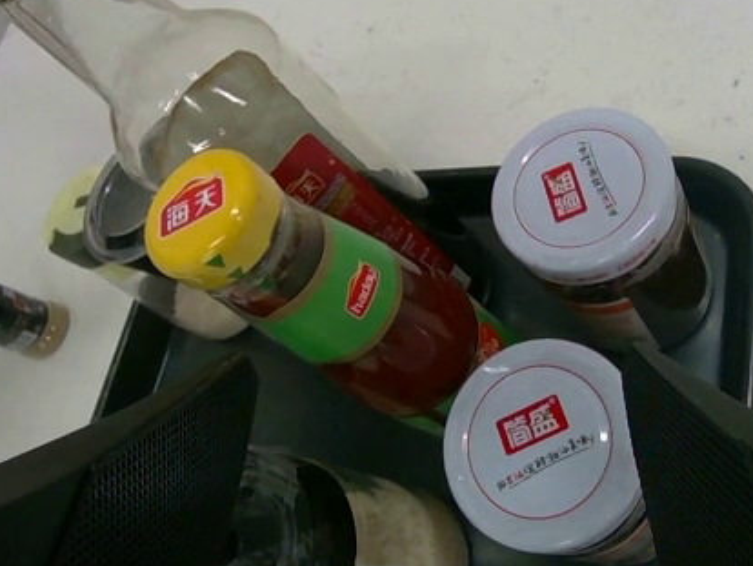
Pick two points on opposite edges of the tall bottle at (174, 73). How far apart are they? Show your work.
Actual size ≈ 5.1 cm
Opposite edges: (115, 136), (234, 11)
Apparent size = √((234 - 115)² + (136 - 11)²) = 173 px
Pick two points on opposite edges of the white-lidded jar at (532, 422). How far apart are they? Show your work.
Actual size ≈ 6.1 cm
Opposite edges: (518, 345), (558, 554)
Apparent size = √((558 - 518)² + (554 - 345)²) = 213 px
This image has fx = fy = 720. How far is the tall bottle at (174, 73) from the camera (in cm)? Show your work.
Depth = focal length × actual size / apparent size = 720 × 5.1 / 173 = 21.2 cm
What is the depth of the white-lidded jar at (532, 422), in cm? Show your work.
Depth = focal length × actual size / apparent size = 720 × 6.1 / 213 = 20.6 cm
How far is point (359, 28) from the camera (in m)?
0.467
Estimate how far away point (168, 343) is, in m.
0.426
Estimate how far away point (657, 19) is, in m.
0.367
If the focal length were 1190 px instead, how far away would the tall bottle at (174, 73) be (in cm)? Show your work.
Depth = focal length × actual size / apparent size = 1190 × 5.1 / 173 = 35.1 cm
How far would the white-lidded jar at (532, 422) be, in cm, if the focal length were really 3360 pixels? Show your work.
Depth = focal length × actual size / apparent size = 3360 × 6.1 / 213 = 96.2 cm
